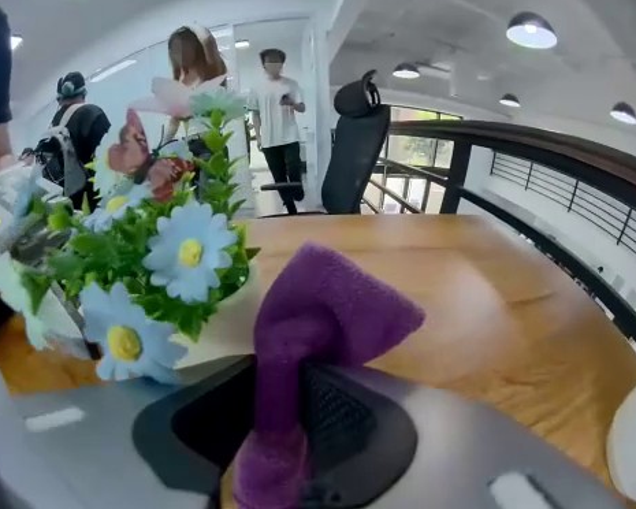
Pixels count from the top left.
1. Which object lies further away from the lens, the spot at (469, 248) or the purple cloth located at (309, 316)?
Farther: the spot at (469, 248)
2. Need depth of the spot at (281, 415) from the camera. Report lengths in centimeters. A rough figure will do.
9 cm.
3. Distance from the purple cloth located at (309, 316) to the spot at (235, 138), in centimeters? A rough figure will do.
roughly 281 cm
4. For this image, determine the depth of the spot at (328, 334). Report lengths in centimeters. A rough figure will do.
It's 10 cm away.
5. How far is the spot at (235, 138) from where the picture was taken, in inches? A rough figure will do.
I'd estimate 89 in.
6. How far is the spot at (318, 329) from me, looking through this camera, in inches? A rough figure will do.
Roughly 4 in from the viewpoint.
